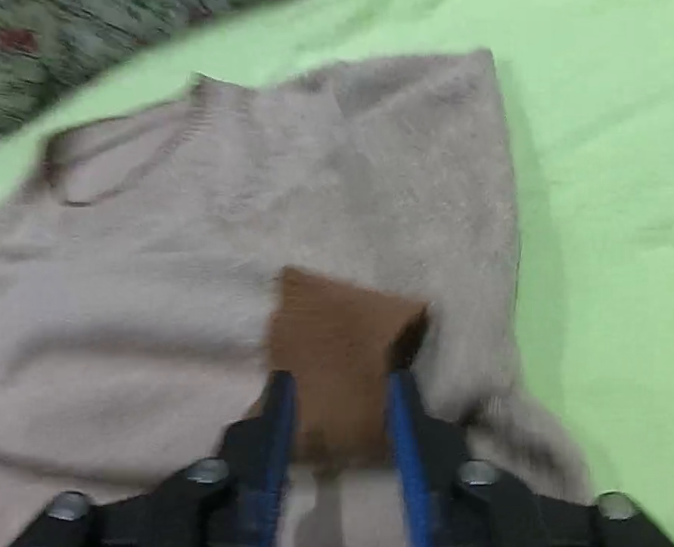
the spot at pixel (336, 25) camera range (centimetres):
31
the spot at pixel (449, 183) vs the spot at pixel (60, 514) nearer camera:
spot at pixel (60, 514)
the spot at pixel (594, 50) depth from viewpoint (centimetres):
22
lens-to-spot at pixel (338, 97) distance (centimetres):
25
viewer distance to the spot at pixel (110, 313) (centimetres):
24
